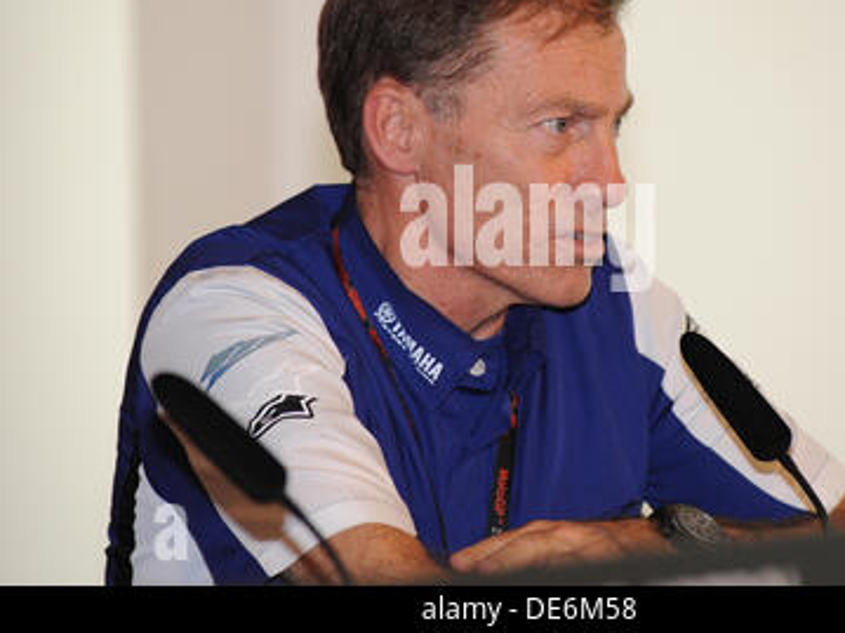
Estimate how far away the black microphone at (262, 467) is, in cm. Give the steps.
Edge pixels: (150, 387), (352, 578)
Physical size across the line of sight ≈ 12.4 cm
Size in pixels = √((352 − 150)² + (578 − 387)²) = 278 px
Focal length ≈ 3290 px
Distance from the camera = focal length × physical size ÷ size in pixels = 3290 × 12.4 ÷ 278 = 146.7 cm
